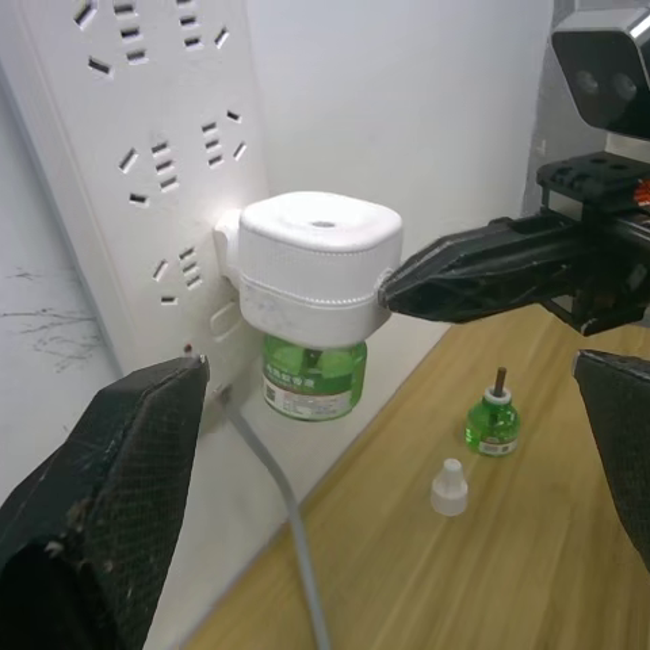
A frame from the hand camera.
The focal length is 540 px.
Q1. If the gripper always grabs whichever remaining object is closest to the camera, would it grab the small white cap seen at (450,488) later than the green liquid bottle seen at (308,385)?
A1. yes

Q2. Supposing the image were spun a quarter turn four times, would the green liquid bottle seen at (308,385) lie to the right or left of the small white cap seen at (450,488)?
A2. left

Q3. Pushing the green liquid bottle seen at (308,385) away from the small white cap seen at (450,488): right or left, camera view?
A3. left

